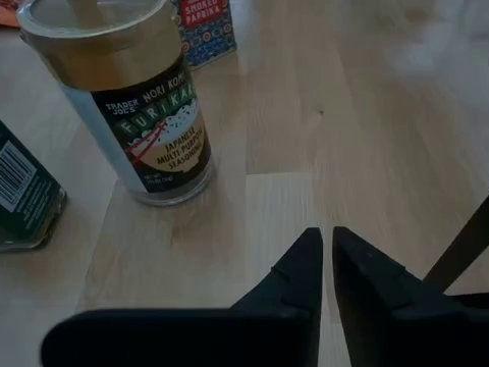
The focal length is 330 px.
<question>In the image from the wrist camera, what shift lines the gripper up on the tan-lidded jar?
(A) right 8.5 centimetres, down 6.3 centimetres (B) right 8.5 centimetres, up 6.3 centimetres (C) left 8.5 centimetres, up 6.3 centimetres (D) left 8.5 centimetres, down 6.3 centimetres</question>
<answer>(C) left 8.5 centimetres, up 6.3 centimetres</answer>
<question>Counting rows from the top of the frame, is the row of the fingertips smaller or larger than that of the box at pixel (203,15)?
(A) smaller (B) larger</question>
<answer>(B) larger</answer>
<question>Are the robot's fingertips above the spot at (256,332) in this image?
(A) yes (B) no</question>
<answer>(A) yes</answer>
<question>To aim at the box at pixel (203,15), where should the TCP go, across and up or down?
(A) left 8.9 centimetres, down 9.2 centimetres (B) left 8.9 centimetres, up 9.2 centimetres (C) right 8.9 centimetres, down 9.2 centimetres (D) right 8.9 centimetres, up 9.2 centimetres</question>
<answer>(B) left 8.9 centimetres, up 9.2 centimetres</answer>
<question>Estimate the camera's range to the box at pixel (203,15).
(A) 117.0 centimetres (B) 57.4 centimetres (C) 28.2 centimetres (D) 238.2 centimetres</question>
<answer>(C) 28.2 centimetres</answer>
